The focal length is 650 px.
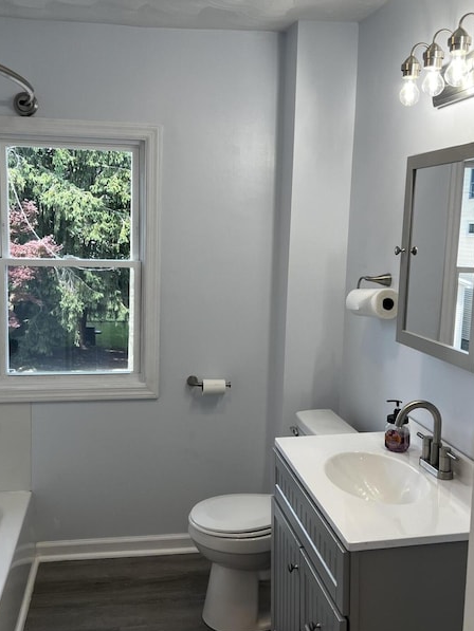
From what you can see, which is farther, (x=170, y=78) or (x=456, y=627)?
(x=170, y=78)

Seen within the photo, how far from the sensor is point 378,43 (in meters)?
2.61

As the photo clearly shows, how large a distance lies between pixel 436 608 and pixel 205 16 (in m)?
2.33

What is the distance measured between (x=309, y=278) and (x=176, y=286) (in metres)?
0.62

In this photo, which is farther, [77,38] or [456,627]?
[77,38]

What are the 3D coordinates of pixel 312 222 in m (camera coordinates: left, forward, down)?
(-0.34, 2.91, -0.41)

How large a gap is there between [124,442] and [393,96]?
1937mm

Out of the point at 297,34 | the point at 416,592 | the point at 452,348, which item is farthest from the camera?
the point at 297,34

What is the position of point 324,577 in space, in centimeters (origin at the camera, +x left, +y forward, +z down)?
(-23, 174, 69)

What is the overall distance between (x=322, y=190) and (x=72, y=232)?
1.15 meters

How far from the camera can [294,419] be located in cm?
301

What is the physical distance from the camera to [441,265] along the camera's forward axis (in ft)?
6.77

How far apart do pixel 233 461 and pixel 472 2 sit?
222 centimetres

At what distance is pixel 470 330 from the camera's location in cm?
189

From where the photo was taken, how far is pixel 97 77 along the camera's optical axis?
113 inches

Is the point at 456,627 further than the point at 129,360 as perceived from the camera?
No

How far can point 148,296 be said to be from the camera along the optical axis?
9.89 ft

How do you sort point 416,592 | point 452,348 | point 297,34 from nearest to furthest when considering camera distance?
point 416,592 → point 452,348 → point 297,34

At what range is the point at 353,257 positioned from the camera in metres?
2.86

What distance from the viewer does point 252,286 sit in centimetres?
312

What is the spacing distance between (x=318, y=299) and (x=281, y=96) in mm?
950

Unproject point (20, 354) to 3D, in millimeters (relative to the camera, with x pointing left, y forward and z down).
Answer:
(1008, 3041, 182)

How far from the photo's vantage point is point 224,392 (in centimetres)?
315
